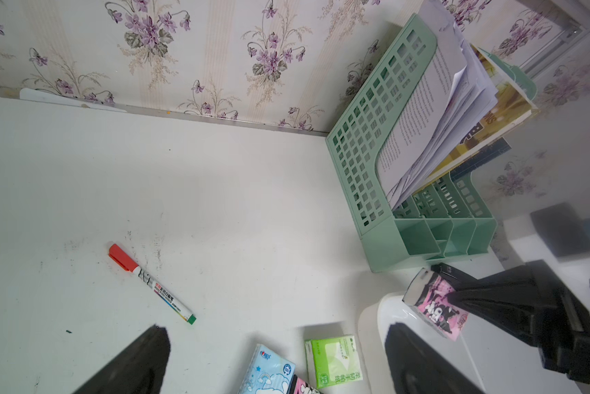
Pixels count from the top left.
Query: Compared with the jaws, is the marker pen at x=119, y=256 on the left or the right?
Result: left
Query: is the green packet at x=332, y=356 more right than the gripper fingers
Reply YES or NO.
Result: YES
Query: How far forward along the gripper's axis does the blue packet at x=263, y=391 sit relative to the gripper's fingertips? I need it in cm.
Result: approximately 8.9 cm
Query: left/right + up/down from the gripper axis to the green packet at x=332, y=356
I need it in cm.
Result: right: 7.4 cm; down: 23.5 cm
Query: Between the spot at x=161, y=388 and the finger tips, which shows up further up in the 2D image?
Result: the finger tips
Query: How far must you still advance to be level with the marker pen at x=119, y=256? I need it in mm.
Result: approximately 179 mm
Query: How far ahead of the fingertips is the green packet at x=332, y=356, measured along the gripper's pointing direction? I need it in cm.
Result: approximately 13.5 cm
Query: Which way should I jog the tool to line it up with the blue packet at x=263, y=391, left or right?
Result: left
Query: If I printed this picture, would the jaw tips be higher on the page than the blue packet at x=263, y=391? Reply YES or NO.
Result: YES
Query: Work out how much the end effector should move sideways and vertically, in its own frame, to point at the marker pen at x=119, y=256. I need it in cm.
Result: left: 20.9 cm; down: 10.6 cm
